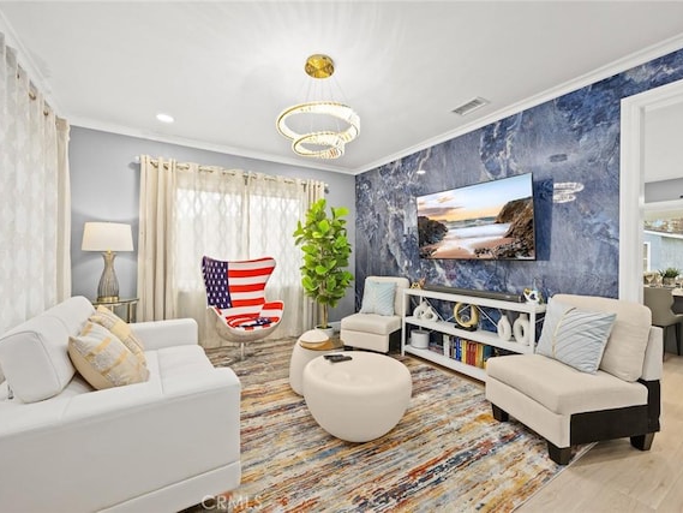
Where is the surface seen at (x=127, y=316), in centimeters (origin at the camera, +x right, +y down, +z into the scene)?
(-228, 64, 324)

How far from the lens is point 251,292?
150 inches

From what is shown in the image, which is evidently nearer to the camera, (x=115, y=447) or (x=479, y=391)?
(x=115, y=447)

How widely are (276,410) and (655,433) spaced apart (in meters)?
2.47

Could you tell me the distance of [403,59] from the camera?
217cm

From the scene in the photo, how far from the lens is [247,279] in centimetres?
381

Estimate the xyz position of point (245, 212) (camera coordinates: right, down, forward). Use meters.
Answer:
(-1.26, -0.58, 3.99)

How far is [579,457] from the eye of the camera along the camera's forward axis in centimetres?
179

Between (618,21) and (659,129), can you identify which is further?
(659,129)

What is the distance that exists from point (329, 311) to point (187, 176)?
2.76 m

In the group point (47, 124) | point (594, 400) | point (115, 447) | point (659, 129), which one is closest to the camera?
point (115, 447)

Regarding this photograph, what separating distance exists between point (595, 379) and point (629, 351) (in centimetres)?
27

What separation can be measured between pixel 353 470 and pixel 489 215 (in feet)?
8.10

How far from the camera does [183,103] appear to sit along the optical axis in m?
2.82

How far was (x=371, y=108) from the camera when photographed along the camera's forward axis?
9.55 feet

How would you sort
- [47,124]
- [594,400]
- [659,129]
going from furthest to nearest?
[659,129] > [47,124] > [594,400]

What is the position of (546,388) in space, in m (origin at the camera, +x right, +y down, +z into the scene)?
(1.18, 0.76, 1.74)

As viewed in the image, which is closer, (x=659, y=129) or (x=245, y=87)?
(x=245, y=87)

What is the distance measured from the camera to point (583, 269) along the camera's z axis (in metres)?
2.41

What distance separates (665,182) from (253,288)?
21.9 ft

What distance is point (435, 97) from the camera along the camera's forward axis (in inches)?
107

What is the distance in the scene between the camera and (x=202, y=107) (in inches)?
113

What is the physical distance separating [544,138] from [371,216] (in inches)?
99.7
